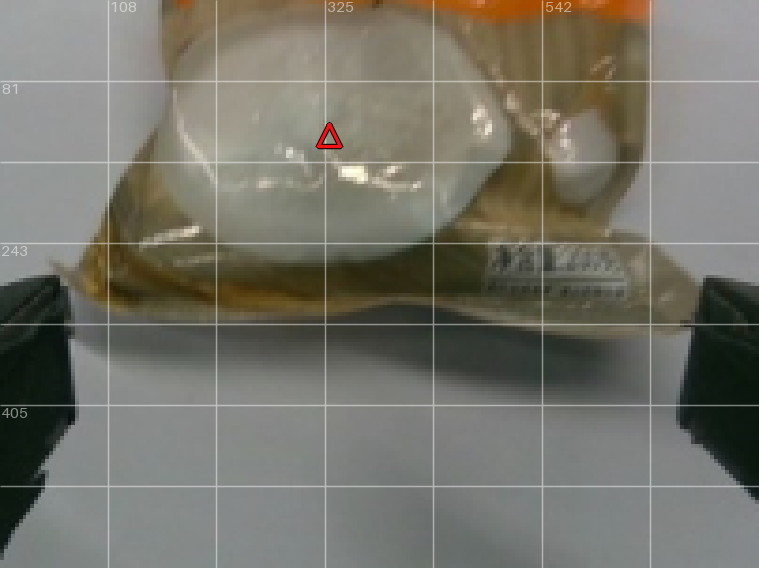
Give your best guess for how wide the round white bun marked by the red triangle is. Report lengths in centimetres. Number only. 8.8
